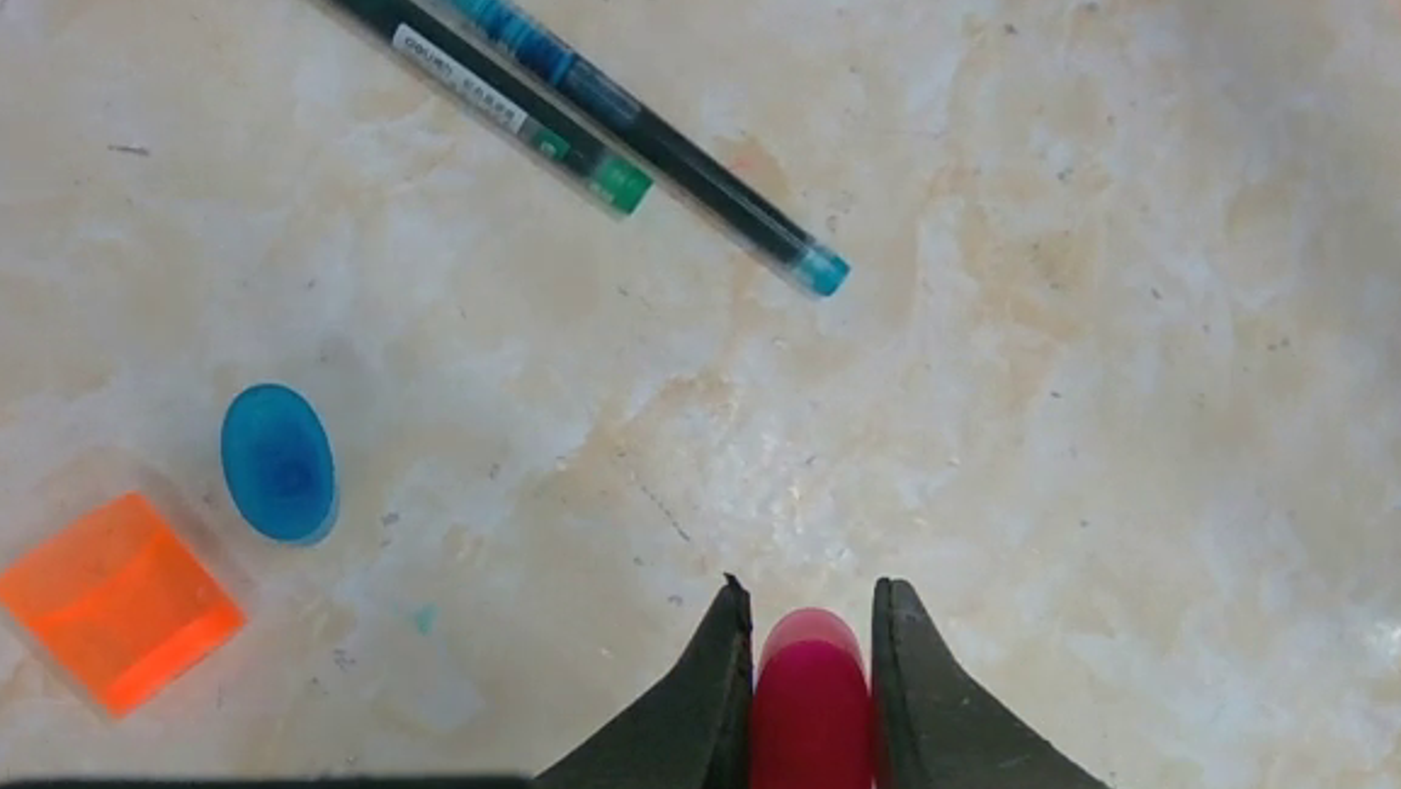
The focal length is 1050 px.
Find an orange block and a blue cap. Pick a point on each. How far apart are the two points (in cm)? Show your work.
Orange block: pixel (115, 598), depth ~ 17.8 cm
Blue cap: pixel (273, 452), depth ~ 17.7 cm
Gap in the image plane ~ 3.7 cm
Depth gap = 17.8 - 17.7 = 0.1 cm
Total distance = sqrt(gap in the image plane**2 + depth gap**2) = sqrt(3.7**2 + 0.1**2) = 3.7 cm
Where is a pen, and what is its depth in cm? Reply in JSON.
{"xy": [530, 129], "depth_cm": 22.0}
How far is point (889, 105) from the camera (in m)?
0.263
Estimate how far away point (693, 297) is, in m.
0.238
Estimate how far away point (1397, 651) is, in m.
0.309
